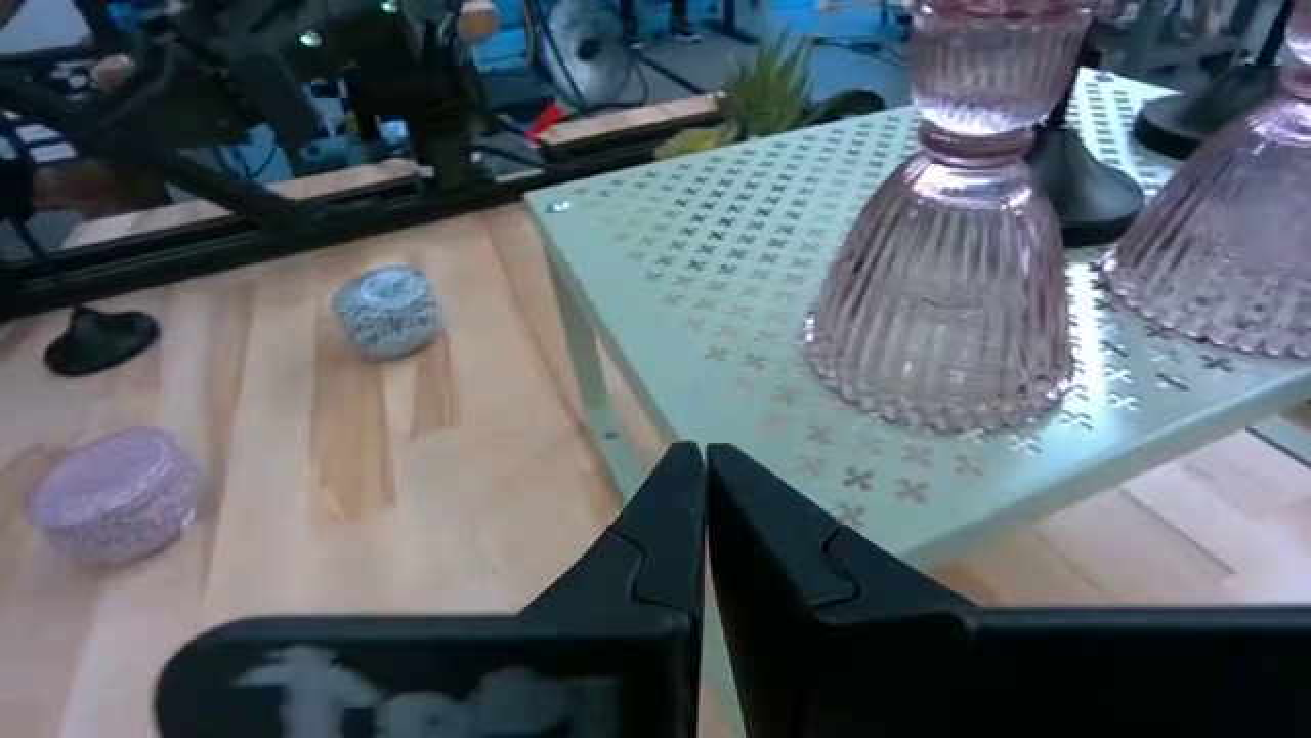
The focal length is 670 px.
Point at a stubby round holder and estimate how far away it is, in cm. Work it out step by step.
Position in the image: (384, 304)
Opposite edges: (345, 330), (432, 295)
Size in pixels = sqrt((432 - 345)^2 + (330 - 295)^2) = 94 px
Real size ≈ 5.8 cm
Distance = focal length * real size / size in pixels = 670 * 5.8 / 94 = 41.3 cm
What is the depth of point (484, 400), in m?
0.395
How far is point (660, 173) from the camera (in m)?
0.294
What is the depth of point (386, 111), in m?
0.537
